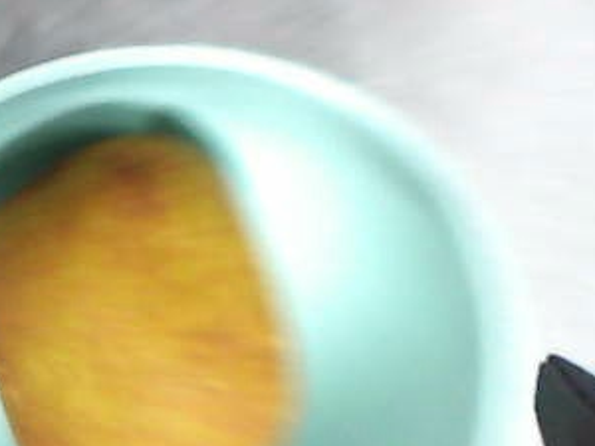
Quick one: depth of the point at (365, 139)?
20.1cm
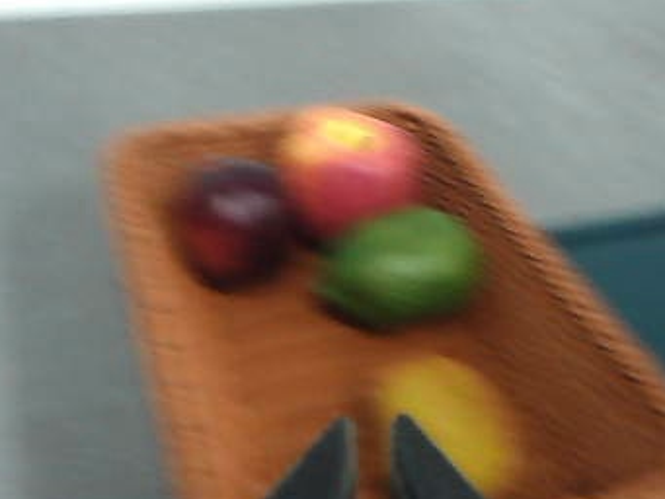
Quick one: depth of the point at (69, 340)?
44.1cm
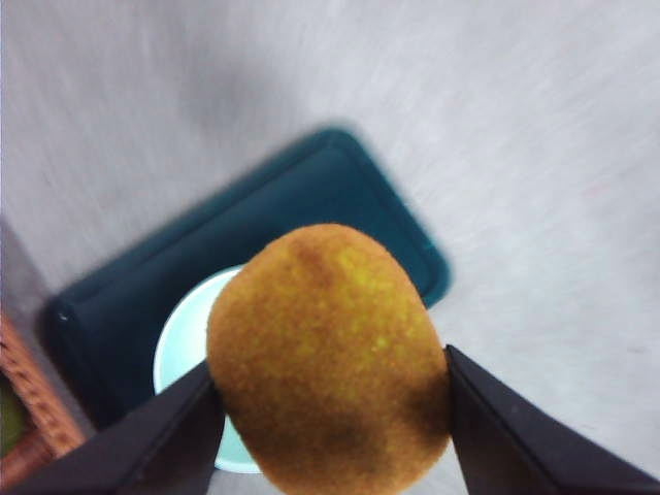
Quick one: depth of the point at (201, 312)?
30.7cm
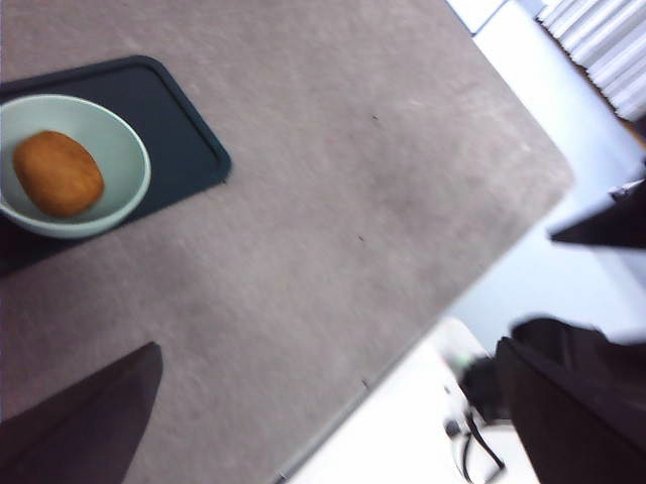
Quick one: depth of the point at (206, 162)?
47.6cm
